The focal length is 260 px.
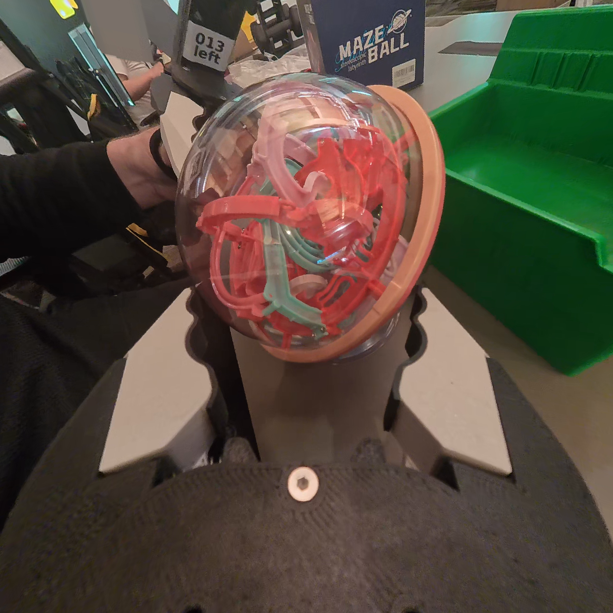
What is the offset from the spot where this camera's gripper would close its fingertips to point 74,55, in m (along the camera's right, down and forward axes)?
(-2.143, -2.299, 2.220)

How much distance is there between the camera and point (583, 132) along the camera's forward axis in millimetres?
241

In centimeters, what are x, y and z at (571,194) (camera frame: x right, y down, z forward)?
(23.9, -10.1, 23.2)

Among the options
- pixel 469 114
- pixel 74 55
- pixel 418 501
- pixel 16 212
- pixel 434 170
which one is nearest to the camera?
pixel 418 501

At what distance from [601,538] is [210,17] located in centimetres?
34.1

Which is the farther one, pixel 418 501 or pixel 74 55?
pixel 74 55

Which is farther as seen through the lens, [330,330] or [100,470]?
[330,330]

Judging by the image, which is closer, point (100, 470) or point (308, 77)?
point (100, 470)

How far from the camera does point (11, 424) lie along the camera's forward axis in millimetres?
196

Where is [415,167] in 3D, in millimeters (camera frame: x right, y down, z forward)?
(45, -57, 106)

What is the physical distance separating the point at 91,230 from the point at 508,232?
41.0 centimetres

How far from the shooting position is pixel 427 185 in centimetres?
10.3

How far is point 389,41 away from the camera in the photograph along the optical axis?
1.369 ft

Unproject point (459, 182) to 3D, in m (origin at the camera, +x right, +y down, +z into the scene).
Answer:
(0.084, -0.068, 0.140)

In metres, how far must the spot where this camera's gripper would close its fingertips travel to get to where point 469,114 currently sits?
0.32

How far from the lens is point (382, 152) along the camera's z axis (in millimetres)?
107

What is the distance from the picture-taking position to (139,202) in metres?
0.31

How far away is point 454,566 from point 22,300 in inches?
45.90

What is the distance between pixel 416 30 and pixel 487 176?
1.081ft

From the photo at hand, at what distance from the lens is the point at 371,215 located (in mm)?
106

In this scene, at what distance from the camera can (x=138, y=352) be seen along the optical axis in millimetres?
84

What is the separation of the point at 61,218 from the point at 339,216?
34.7 centimetres

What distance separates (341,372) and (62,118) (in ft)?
4.03

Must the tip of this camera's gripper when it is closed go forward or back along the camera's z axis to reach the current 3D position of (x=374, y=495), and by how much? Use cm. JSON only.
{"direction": "back", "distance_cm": 10.4}

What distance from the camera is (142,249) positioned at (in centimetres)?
77.4

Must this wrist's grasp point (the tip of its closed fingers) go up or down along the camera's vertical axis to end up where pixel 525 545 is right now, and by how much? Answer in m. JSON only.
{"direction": "down", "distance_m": 0.057}

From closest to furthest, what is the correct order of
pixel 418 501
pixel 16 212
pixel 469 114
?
pixel 418 501, pixel 16 212, pixel 469 114
